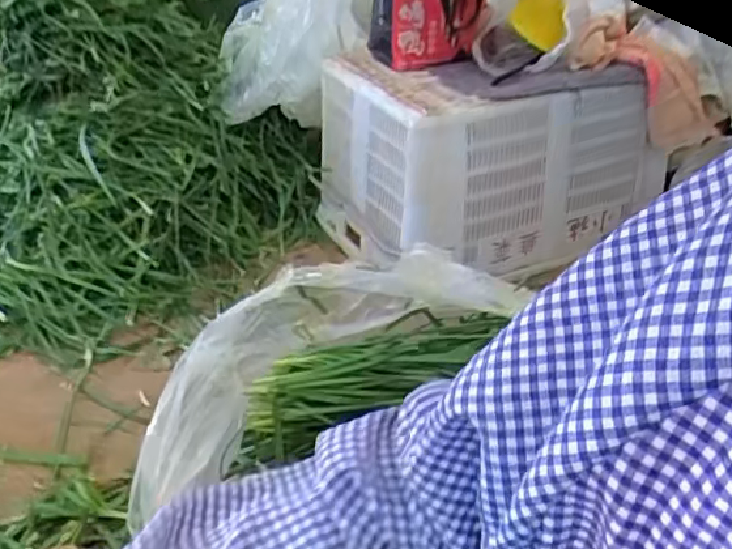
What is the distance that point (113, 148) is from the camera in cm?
157.4

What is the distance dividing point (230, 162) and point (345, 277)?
0.80 metres

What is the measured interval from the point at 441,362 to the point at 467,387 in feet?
1.99

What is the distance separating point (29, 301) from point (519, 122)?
3.056 feet

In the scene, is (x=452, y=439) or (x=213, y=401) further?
(x=213, y=401)

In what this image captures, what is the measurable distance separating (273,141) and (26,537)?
1.01 meters

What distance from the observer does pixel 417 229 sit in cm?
133.3

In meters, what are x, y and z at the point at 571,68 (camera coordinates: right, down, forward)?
(0.352, -0.352, 1.326)

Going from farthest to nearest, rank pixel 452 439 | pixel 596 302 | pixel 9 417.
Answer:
pixel 9 417 > pixel 452 439 > pixel 596 302

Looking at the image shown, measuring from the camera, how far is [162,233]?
1.53 metres

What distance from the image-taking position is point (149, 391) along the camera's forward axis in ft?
4.29

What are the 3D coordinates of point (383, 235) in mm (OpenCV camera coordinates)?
(32, -71, 1424)

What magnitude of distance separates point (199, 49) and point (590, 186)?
0.88 meters

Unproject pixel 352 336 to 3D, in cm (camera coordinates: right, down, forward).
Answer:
(-1.9, 8.6, 107.9)

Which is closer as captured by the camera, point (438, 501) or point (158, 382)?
point (438, 501)

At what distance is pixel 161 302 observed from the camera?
143.7cm

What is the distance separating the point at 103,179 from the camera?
155.2 centimetres

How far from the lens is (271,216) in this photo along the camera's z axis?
172.4 cm

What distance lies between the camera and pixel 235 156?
1666mm

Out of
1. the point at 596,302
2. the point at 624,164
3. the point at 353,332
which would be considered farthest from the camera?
the point at 624,164

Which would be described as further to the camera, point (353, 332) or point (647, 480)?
point (353, 332)

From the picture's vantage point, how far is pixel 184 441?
79.8 centimetres

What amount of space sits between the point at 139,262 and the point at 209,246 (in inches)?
6.05
